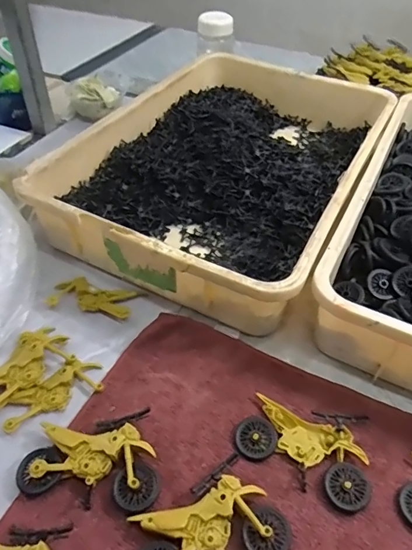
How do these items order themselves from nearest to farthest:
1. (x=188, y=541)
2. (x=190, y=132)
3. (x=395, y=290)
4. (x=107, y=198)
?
(x=188, y=541) → (x=395, y=290) → (x=107, y=198) → (x=190, y=132)

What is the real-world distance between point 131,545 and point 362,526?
0.184 metres

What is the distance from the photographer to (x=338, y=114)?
767 mm

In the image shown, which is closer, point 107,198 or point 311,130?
point 107,198

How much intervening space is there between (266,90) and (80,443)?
2.233ft

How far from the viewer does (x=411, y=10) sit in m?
2.310

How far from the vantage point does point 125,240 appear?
458 mm

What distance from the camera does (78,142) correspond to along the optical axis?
0.571 metres

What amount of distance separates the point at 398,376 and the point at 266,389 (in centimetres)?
13.0

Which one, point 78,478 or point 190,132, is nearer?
point 78,478

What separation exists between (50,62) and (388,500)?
4.349ft

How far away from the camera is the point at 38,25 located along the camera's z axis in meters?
1.136

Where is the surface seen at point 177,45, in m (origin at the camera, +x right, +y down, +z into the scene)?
(-0.075, -0.593, 1.119)

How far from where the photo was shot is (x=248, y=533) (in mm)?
336

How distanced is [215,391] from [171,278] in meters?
0.133

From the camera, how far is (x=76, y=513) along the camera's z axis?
0.349 meters

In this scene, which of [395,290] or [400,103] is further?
[400,103]

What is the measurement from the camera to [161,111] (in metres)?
0.713

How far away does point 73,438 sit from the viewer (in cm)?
37.6

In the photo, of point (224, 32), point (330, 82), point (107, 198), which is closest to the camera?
point (107, 198)

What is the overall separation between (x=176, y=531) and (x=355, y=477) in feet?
0.506

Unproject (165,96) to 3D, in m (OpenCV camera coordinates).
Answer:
(-0.067, -0.294, 0.714)

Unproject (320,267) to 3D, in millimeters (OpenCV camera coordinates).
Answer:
(112, -8, 422)
